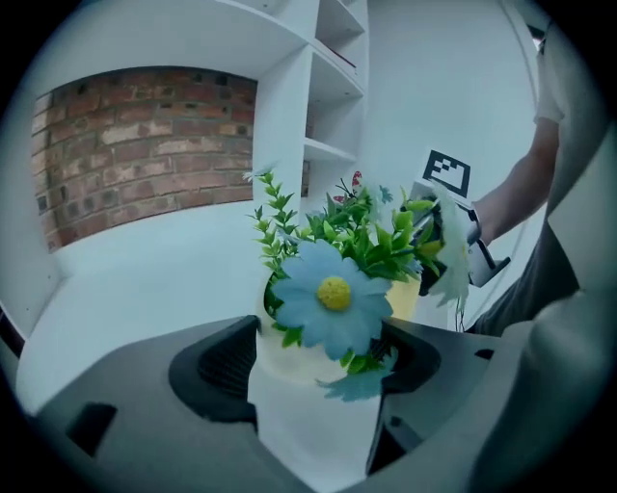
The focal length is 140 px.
Input: Find how much deeper the point at (324, 177) is than the point at (350, 307) in this image. Measure in meters.
Output: Measured from the camera, the point at (324, 177) sits behind the point at (350, 307) by 0.503m.
Input: how far past the point at (390, 150) is the point at (319, 117), depth-wise
Measure in meters.
Output: The extra depth of the point at (319, 117) over the point at (390, 150) is 0.114m.
Input: What's the distance from my viewpoint to the point at (437, 199)? Measure in meters.
Output: Relative to the camera, the point at (437, 199) sits at a depth of 0.117m.
